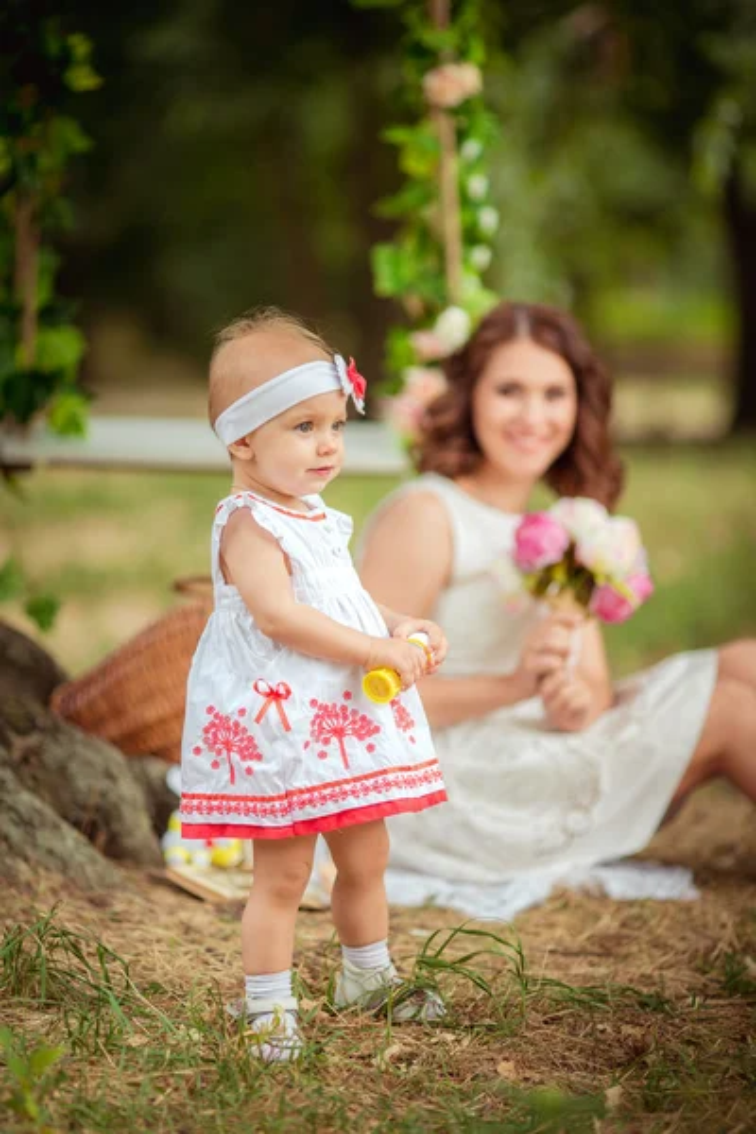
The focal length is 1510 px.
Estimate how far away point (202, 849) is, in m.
3.596
